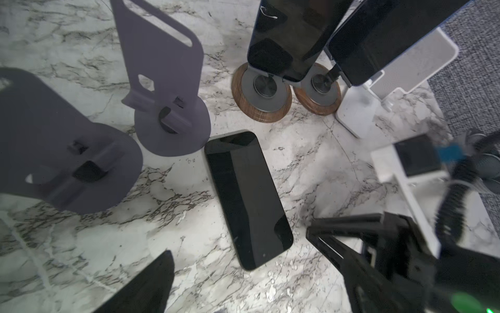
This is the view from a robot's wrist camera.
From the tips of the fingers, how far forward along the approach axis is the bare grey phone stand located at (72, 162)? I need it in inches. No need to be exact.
I'd say 2 in.
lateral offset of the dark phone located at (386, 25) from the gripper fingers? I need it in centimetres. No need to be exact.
15 cm right, more or less.
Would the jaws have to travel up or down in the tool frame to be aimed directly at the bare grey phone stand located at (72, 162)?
To aim directly at the bare grey phone stand located at (72, 162), the end effector must shift, in its own frame, up.
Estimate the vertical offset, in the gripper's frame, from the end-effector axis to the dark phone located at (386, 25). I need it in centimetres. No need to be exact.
The up/down offset of the dark phone located at (386, 25) from the tool axis, in the gripper's frame, is 13 cm up.
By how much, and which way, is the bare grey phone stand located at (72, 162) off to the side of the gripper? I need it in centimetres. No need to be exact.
It comes to 13 cm left.
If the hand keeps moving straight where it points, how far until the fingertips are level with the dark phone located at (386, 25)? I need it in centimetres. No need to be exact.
The dark phone located at (386, 25) is 18 cm ahead.
